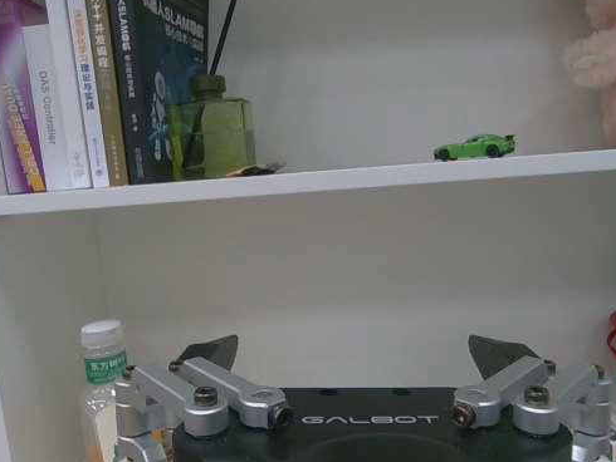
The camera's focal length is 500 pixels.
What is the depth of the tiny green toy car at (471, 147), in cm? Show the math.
True size ≈ 7.9 cm
Edge pixels: (436, 150), (516, 144)
Size in the image = sqrt((516 - 436)^2 + (150 - 144)^2) = 80 px
Distance = focal length * true size / size in the image = 500 * 7.9 / 80 = 49.4 cm
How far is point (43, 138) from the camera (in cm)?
51.2
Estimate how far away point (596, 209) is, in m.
0.691
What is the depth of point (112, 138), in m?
0.505
